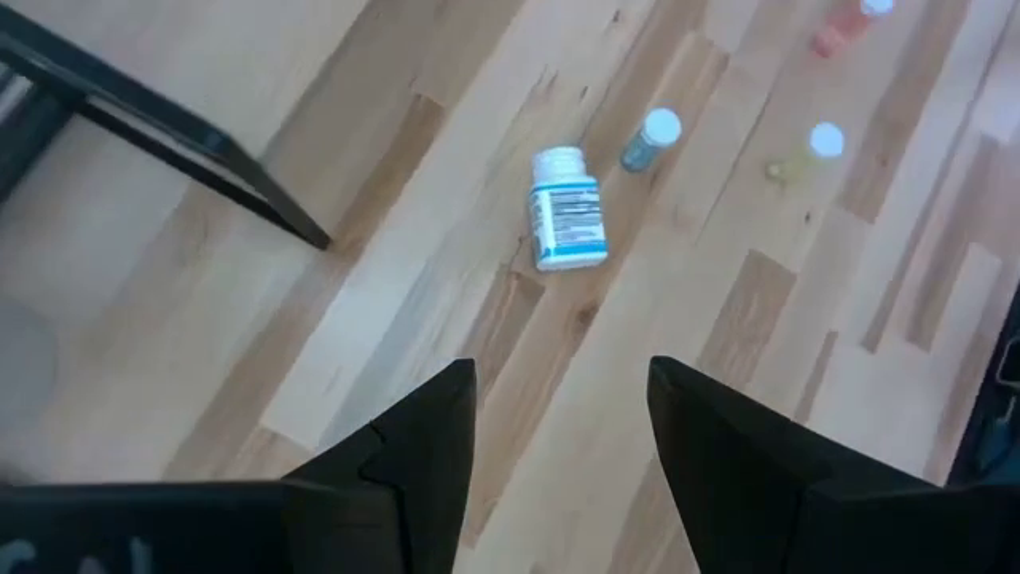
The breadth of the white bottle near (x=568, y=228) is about 0.050 m.
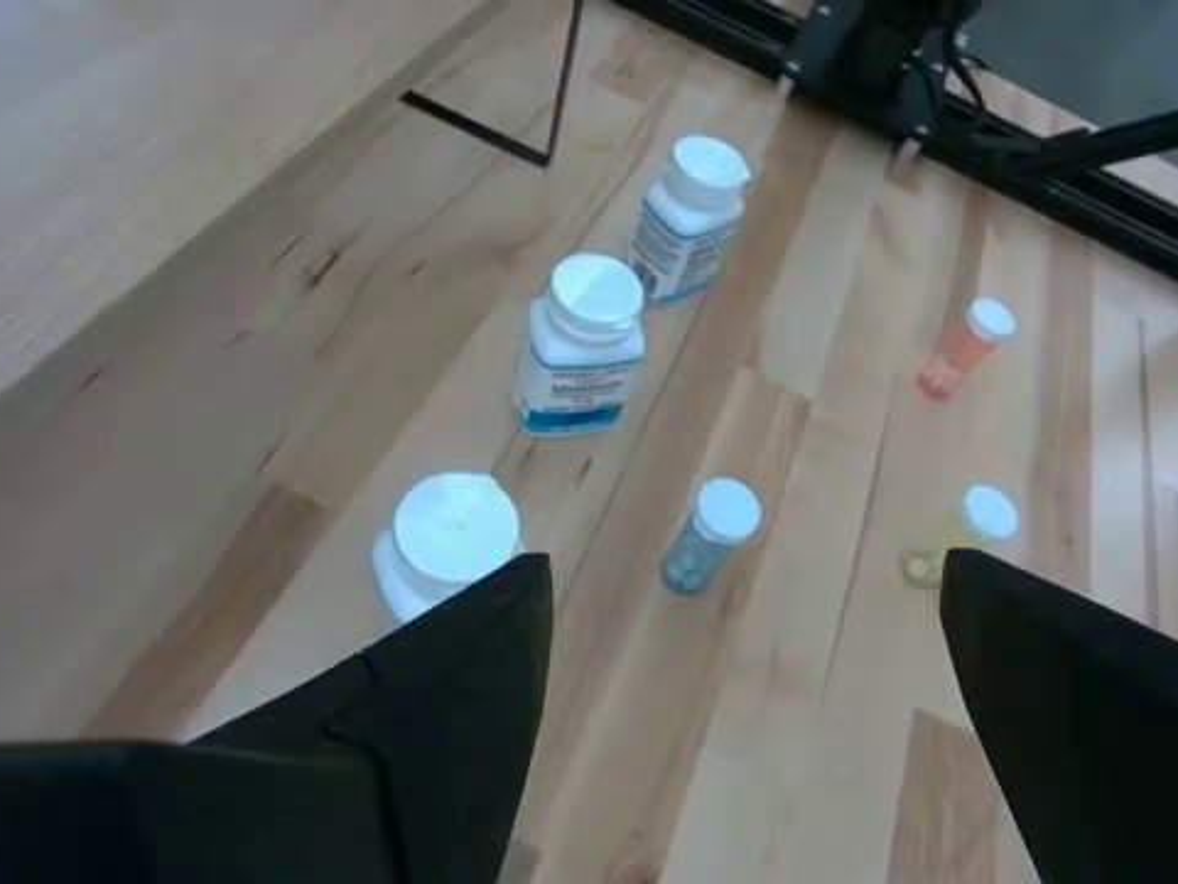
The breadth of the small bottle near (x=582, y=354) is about 0.050 m.
